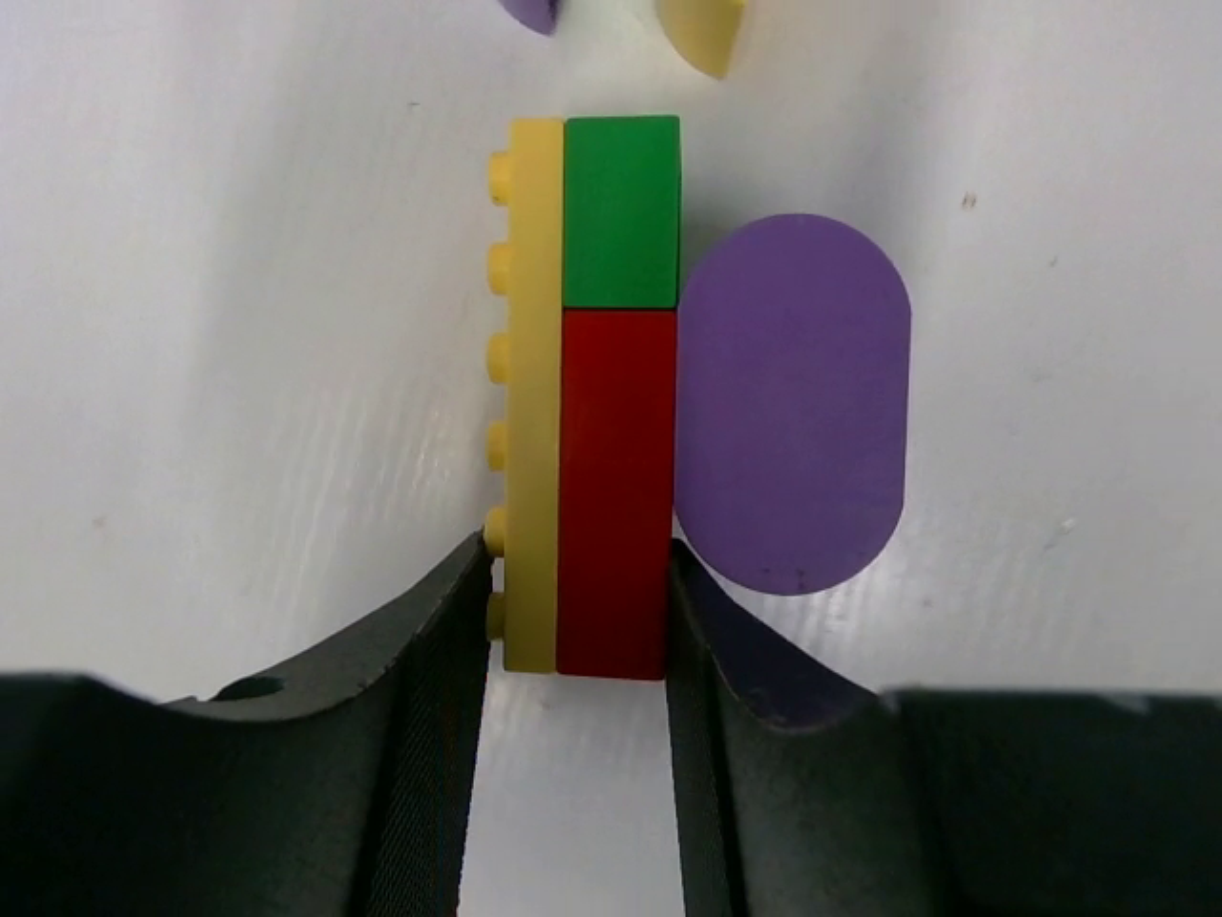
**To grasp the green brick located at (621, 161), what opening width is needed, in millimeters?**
19 millimeters

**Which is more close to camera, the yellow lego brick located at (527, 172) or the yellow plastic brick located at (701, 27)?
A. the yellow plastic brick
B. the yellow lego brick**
B

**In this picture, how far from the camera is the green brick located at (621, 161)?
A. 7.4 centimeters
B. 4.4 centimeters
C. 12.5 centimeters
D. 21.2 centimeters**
C

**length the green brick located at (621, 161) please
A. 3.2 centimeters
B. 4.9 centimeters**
A

